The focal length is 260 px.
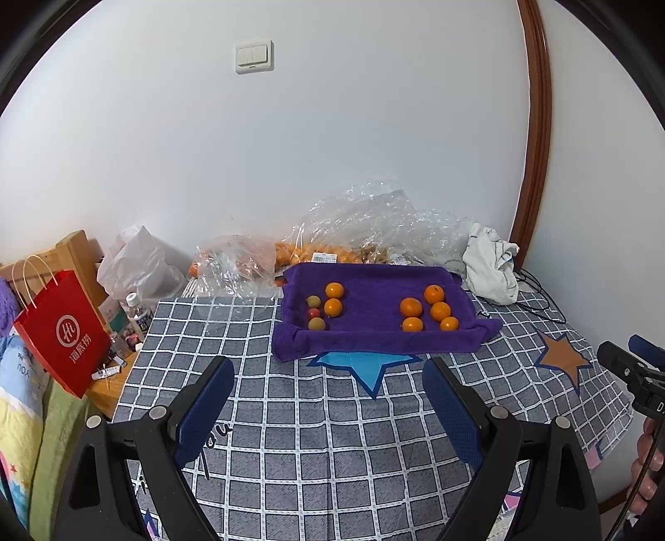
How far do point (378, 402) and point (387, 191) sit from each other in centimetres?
50.1

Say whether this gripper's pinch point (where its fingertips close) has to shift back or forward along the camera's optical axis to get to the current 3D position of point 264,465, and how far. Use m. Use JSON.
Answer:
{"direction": "forward", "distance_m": 0.111}

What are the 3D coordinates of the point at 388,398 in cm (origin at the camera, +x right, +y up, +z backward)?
(8.4, -15.2, -32.5)

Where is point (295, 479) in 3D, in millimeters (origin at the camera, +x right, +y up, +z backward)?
(-37, -216, -230)

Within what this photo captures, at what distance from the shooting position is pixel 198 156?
1.711 ft

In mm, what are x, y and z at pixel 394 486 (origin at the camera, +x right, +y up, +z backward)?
(75, -225, -221)

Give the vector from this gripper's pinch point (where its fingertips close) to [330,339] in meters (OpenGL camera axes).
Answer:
(0.003, -0.041, -0.251)

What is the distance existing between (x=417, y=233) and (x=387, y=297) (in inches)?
8.45

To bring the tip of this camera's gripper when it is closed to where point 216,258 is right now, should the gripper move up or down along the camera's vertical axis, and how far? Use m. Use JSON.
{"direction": "up", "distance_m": 0.100}

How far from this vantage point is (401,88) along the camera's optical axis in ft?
1.507

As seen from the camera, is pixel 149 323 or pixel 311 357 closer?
pixel 311 357

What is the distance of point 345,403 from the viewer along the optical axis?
0.318m

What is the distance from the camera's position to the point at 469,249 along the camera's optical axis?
1.877ft

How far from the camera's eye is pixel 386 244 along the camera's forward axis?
60.3 cm

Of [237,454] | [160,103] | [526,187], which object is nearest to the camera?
[237,454]

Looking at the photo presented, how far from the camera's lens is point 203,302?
464mm

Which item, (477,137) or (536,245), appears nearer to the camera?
(477,137)

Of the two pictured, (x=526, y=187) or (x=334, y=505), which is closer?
(x=334, y=505)

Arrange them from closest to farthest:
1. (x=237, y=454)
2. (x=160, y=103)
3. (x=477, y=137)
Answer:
1. (x=237, y=454)
2. (x=160, y=103)
3. (x=477, y=137)

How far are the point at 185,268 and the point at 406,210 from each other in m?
0.655

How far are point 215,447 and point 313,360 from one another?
0.195 meters

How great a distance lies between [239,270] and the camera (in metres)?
0.505

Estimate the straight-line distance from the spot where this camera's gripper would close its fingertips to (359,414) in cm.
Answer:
22.1

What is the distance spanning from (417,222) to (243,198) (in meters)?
0.438

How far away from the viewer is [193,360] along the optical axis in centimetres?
36.3

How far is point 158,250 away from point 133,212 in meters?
0.204

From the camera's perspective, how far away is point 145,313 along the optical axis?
457mm
